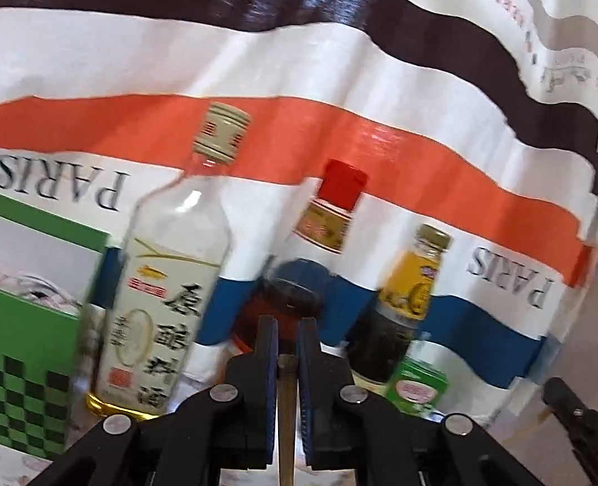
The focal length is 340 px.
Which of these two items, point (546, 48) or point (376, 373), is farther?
point (546, 48)

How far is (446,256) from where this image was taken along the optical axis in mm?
342

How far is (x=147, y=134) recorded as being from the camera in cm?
25.2

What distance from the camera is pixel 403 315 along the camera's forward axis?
0.933 feet

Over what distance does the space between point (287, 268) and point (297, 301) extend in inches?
1.04

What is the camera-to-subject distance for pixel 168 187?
206 millimetres

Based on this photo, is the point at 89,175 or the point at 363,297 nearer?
the point at 89,175

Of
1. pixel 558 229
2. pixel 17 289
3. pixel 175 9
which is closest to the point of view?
pixel 175 9

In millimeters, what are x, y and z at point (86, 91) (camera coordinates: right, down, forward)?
(-145, -104, 186)

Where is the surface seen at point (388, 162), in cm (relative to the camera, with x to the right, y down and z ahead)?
(7.7, -6.8, 28.3)

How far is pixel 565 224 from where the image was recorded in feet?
0.931

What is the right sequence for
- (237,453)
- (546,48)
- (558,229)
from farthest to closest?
(546,48) → (558,229) → (237,453)

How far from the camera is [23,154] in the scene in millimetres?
204

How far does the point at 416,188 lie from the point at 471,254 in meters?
0.147

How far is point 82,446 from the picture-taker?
0.160 ft

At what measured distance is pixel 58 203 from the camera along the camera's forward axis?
0.234 m

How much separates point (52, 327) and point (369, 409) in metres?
0.148

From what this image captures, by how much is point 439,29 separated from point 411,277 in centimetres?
23.0

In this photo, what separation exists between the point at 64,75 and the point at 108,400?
23.5 centimetres

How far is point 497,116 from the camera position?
0.282 m

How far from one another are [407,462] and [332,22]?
0.264 m

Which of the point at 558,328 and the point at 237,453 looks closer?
the point at 237,453

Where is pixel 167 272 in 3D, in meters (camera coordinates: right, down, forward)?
(-0.081, 0.018, 0.201)
